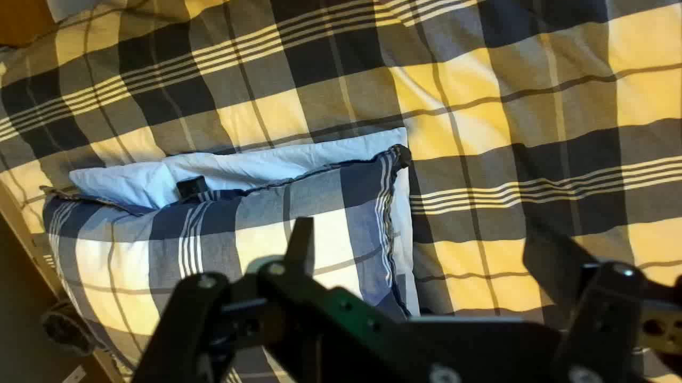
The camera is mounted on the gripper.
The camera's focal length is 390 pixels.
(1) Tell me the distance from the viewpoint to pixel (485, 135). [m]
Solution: 0.589
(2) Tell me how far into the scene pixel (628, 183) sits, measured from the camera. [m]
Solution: 0.558
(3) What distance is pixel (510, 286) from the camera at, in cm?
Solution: 69.1
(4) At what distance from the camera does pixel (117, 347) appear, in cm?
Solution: 66.5
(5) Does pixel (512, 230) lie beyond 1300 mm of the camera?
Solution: No
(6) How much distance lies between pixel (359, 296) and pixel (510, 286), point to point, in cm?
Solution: 31.0
